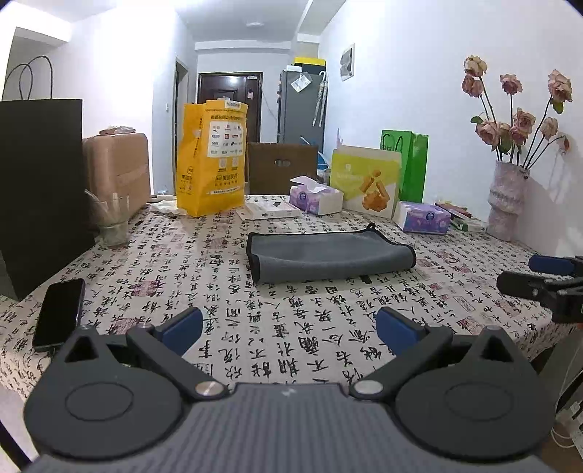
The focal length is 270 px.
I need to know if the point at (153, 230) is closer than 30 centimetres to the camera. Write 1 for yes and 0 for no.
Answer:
0
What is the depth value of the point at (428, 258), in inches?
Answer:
20
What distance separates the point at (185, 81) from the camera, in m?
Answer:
3.56
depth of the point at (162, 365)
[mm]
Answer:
65
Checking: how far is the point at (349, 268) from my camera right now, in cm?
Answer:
43
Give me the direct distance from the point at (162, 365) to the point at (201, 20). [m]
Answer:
4.34
